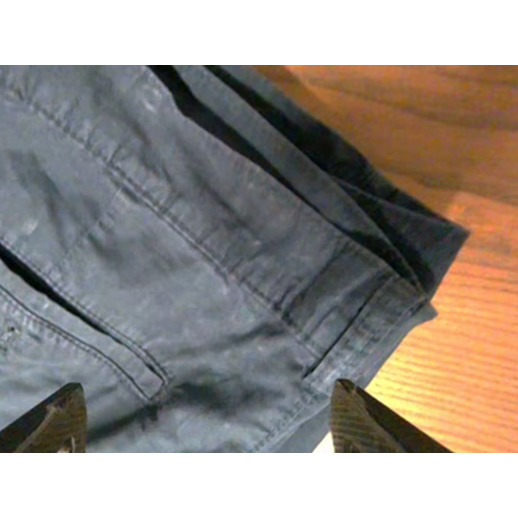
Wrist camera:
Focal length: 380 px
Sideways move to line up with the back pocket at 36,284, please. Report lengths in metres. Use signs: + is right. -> -0.090
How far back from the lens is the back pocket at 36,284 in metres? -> 0.201
